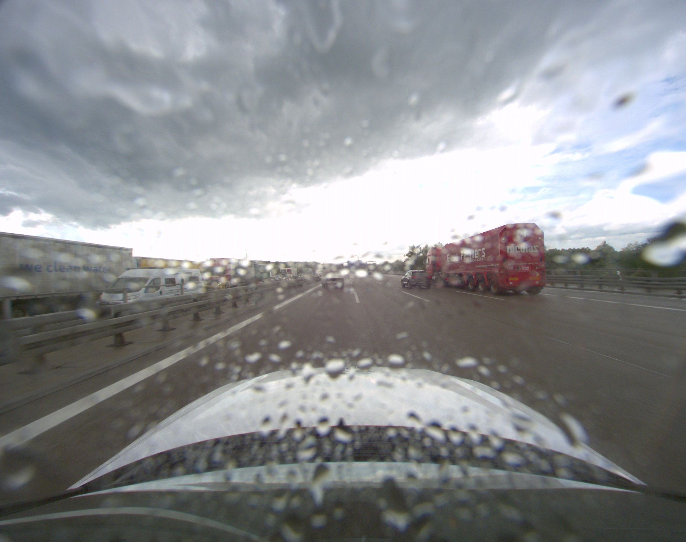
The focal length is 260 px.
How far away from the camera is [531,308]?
9.61 metres

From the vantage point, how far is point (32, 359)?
3794 mm

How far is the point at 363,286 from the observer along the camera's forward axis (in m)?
24.3

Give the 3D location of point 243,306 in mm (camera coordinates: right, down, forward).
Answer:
(-4399, 1530, 10861)

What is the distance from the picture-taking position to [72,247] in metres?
13.4

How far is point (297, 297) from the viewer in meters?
15.2

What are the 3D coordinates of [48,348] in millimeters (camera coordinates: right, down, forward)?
(-4310, 1121, 3691)

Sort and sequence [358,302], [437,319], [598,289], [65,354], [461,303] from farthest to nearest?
[598,289], [358,302], [461,303], [437,319], [65,354]

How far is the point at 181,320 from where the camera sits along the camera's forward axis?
7.46m

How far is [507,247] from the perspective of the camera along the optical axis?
13625mm

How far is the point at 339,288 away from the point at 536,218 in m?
14.8

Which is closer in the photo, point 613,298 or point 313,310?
point 313,310

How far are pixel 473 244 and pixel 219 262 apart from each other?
26138 millimetres

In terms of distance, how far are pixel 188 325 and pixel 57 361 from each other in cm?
293

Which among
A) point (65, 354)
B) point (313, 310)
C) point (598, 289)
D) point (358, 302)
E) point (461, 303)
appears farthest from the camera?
point (598, 289)

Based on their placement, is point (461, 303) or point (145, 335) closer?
point (145, 335)

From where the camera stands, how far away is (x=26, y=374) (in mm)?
3629

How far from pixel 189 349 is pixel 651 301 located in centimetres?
1687

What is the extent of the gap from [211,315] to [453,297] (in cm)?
1119

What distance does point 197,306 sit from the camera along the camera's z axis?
755cm

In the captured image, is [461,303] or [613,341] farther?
[461,303]

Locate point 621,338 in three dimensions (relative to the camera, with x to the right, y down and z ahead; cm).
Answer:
(569, 141, 533)

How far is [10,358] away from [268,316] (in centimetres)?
563
